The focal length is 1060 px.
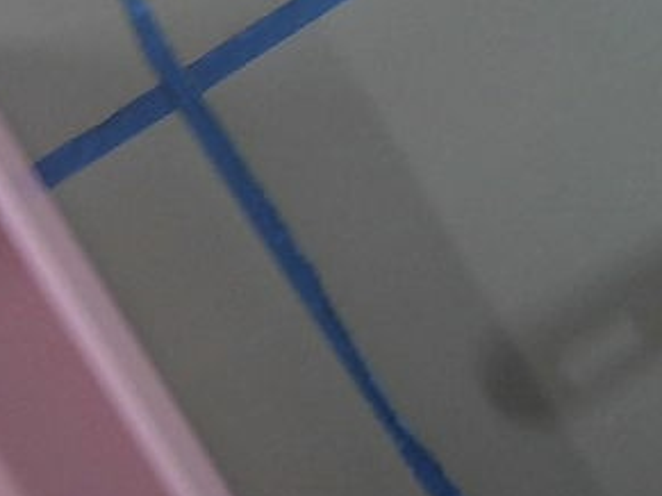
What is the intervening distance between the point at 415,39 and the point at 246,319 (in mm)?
107

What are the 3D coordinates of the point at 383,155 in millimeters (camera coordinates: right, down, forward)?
(17, -30, 348)

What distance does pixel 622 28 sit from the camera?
0.355 meters

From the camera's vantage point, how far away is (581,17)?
0.353 metres

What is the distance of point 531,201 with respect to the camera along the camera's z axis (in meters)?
0.355

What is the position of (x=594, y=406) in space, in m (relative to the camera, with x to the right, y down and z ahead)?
(0.090, 0.054, 0.362)

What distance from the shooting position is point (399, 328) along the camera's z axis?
1.157ft

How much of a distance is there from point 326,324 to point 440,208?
5.4 centimetres

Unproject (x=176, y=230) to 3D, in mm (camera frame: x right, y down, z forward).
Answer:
(-49, -6, 342)

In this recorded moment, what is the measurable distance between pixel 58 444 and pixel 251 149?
0.357 ft

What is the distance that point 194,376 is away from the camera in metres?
0.345

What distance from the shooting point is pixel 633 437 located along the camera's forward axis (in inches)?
14.36

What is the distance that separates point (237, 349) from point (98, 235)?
5.7cm

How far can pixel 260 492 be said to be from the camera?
35.0cm

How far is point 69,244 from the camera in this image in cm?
33.1

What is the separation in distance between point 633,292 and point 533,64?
0.280ft

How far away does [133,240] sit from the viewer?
34.0 cm
